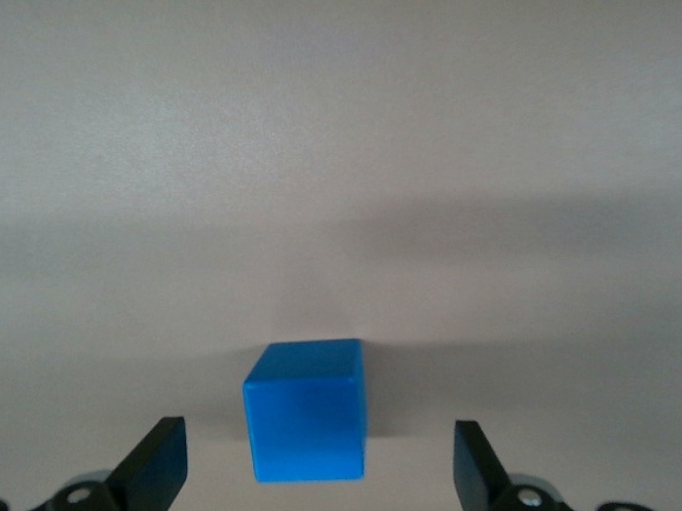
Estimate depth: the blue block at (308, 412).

About 19.9 centimeters

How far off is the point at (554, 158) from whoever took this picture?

About 21.9 centimeters

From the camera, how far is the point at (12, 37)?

About 23.1 centimeters

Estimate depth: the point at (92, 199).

About 24.1 centimeters

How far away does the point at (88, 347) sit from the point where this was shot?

About 25.6 centimeters

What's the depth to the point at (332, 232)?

About 23.4 centimeters

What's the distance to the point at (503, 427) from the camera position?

About 24.4 centimeters

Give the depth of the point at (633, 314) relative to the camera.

About 22.8 centimeters

